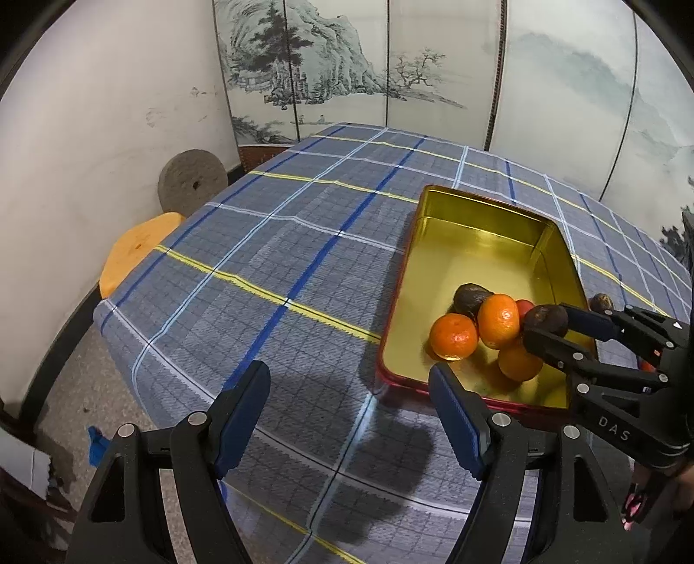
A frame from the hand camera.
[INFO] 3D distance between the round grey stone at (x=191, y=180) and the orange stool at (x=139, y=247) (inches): 35.3
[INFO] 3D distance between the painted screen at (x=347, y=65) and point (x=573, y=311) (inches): 50.1
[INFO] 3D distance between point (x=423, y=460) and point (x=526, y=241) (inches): 11.4
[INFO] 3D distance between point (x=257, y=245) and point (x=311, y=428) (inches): 8.3
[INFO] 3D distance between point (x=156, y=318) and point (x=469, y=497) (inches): 12.8
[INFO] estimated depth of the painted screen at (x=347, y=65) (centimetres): 87.1
